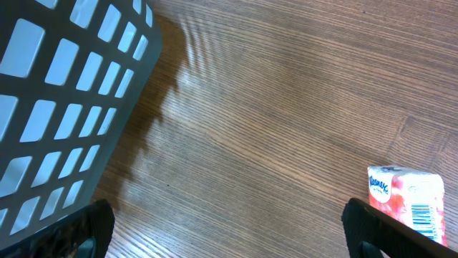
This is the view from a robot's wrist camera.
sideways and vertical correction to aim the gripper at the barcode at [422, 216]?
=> Right by 13.5 cm, then down by 5.2 cm.
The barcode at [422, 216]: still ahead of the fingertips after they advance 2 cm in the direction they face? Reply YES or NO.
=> YES.
